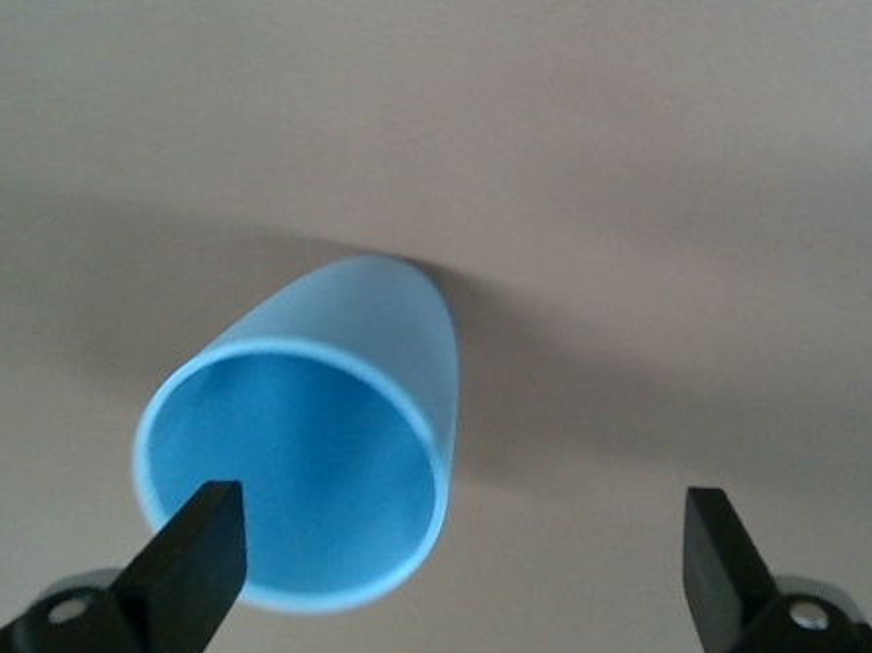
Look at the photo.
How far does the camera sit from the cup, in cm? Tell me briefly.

Somewhere near 26.9 centimetres.

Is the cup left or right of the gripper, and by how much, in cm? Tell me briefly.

About 5.9 centimetres to the left.

